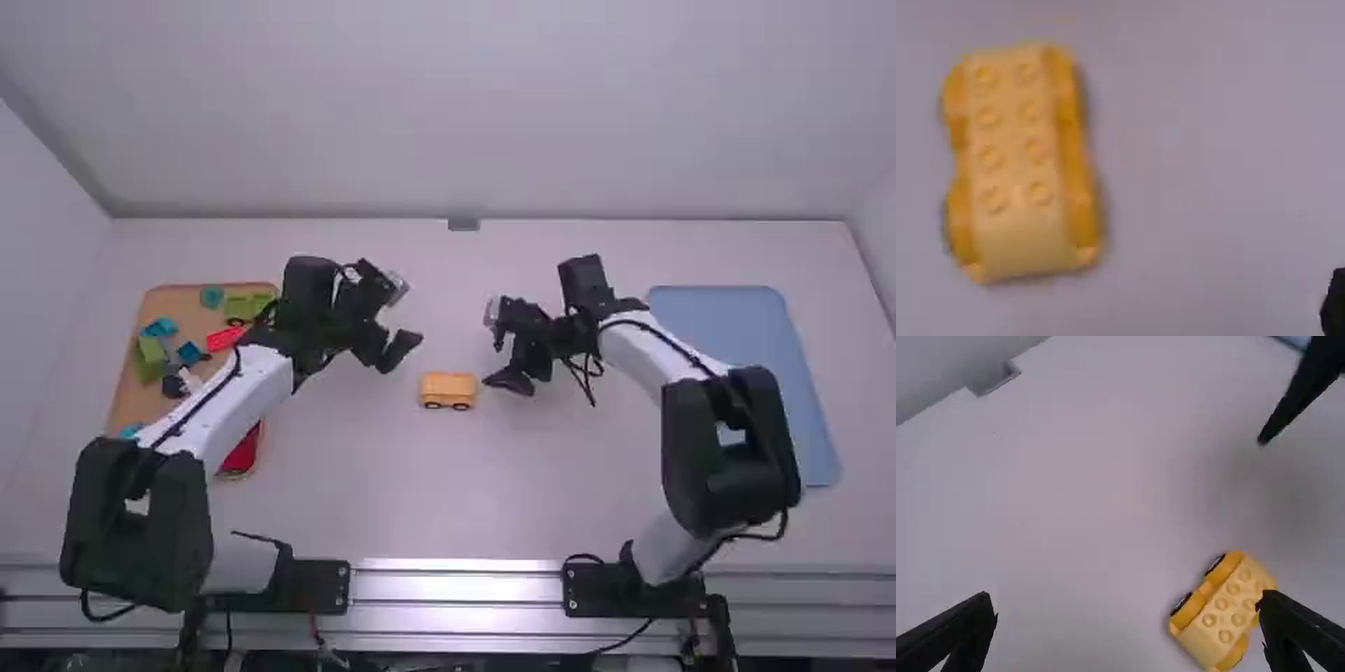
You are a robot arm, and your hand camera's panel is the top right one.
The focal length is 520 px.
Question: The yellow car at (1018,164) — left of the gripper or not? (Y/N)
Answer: Y

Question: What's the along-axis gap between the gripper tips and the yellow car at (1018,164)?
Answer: 85 mm

